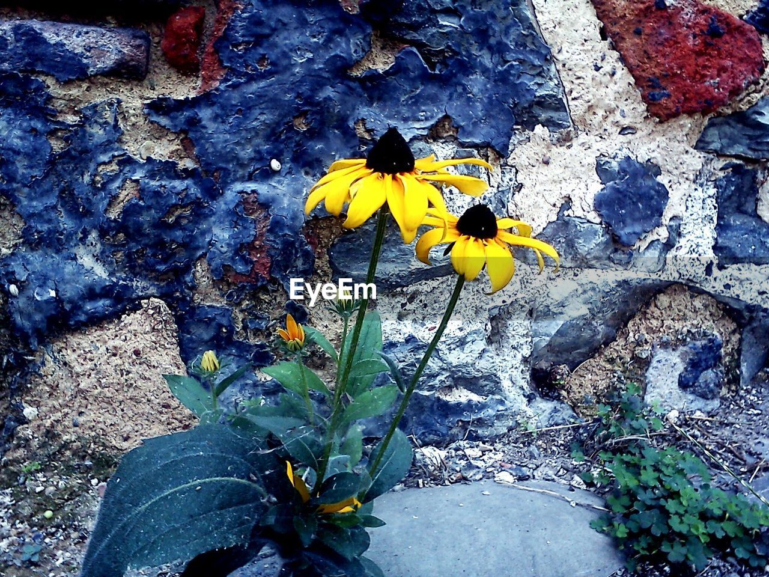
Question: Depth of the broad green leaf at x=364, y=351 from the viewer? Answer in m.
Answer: approximately 0.535m

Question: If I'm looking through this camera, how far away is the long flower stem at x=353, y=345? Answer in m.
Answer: approximately 0.464m

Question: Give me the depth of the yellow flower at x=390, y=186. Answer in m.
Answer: approximately 0.444m

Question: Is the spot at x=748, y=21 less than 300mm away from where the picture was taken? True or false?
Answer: false

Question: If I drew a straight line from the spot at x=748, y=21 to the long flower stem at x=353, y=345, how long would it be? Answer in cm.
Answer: approximately 30.0cm

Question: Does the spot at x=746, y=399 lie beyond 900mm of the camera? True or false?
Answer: false

